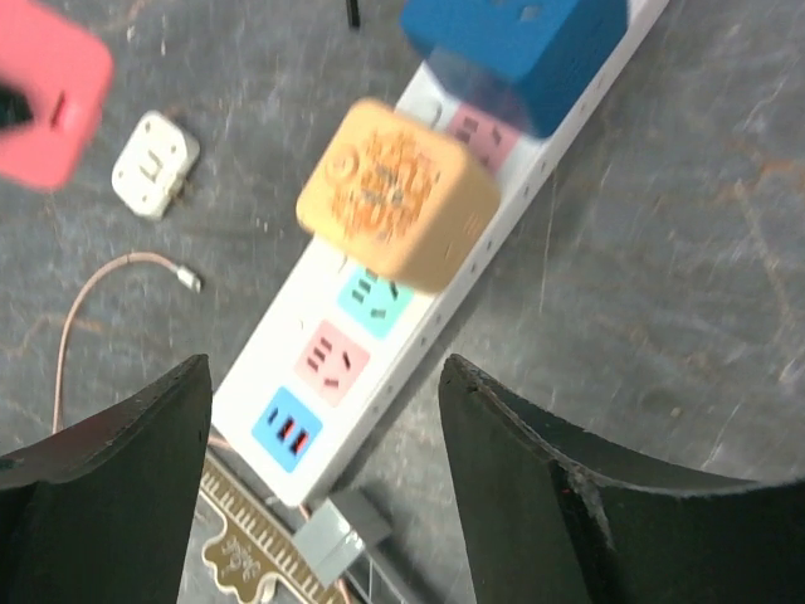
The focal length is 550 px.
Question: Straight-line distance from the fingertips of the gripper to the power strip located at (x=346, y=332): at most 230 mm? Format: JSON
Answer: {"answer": true}

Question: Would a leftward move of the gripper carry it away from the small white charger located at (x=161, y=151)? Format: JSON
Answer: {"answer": false}

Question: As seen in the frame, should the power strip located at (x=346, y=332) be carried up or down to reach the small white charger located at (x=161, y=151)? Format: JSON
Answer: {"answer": "up"}

